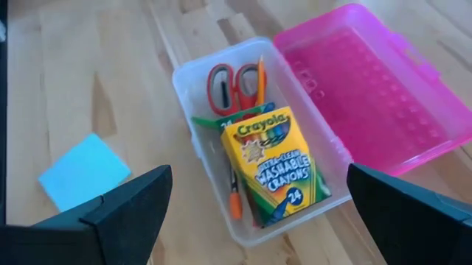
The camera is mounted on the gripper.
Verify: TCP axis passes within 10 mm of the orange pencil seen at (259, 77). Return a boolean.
false
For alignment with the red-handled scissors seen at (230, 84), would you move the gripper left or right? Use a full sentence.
The red-handled scissors seen at (230, 84) lies to the gripper's left.
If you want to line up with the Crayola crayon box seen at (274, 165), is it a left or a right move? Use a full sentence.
Compared with the jaws, the Crayola crayon box seen at (274, 165) is off to the right.
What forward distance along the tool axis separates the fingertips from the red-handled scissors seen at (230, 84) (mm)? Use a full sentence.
Along where the gripper points, the separation between its tips and the red-handled scissors seen at (230, 84) is 200 mm.
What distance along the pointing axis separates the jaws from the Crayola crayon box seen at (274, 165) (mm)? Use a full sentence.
Looking down the gripper's axis, the fingertips are behind the Crayola crayon box seen at (274, 165) by 97 mm.
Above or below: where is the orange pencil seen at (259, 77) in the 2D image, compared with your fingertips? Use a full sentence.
The orange pencil seen at (259, 77) appears above the fingertips in the 2D image.
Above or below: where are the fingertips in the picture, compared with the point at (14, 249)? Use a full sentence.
In the picture, the fingertips are above the point at (14, 249).
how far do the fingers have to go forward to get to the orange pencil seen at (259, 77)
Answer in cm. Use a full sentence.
The remaining forward travel before the fingers are even with the orange pencil seen at (259, 77) is 19.4 cm.
